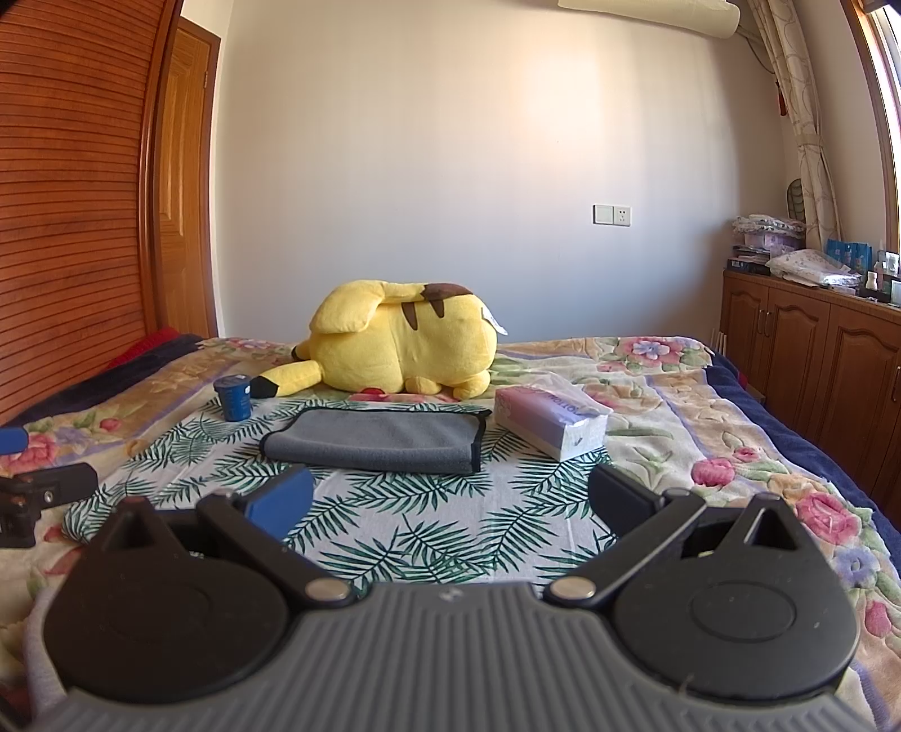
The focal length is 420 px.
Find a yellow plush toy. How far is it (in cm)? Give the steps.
Pixel: (420, 339)
Edge pixels: (378, 388), (379, 281)
Apparent size = sqrt((379 - 378)^2 + (388 - 281)^2) = 107 px
Actual size: about 20.8 cm
Depth = focal length * actual size / apparent size = 420 * 20.8 / 107 = 81.6 cm
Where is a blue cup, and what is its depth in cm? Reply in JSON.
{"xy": [232, 389], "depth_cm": 59.1}
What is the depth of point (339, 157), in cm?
159.8
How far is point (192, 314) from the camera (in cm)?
164.1
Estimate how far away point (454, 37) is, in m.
1.390
